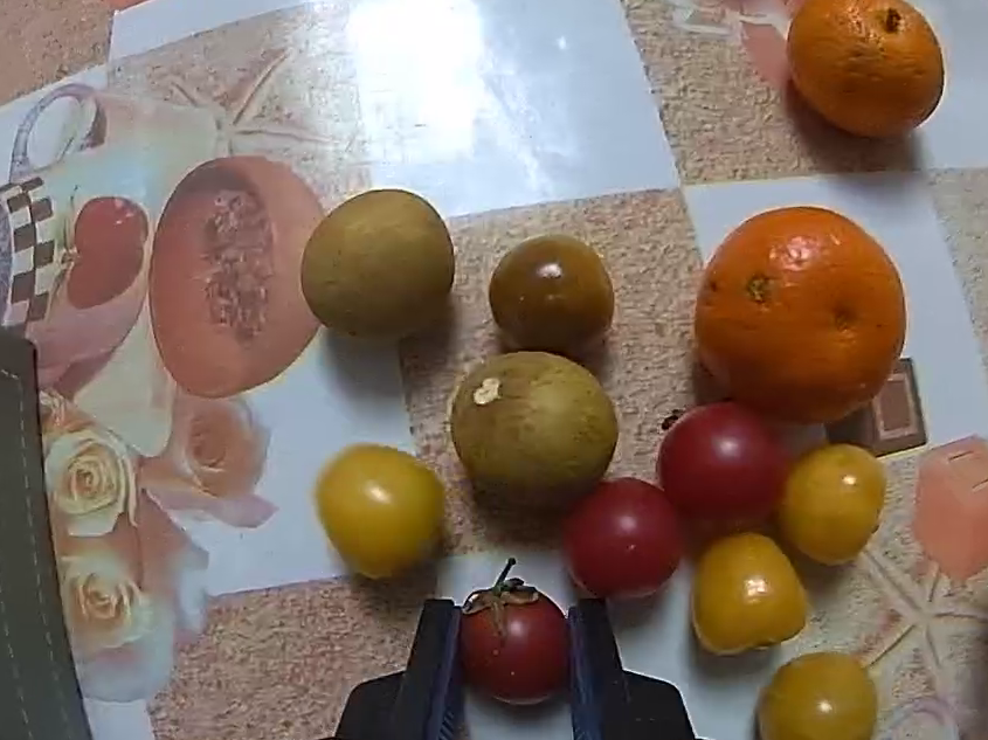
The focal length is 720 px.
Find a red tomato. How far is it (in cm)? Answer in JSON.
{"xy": [623, 547], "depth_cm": 11.4}
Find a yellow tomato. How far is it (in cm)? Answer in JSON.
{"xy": [746, 589], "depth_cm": 11.3}
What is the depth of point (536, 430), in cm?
11.1
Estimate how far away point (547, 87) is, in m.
0.145
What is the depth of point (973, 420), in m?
0.139
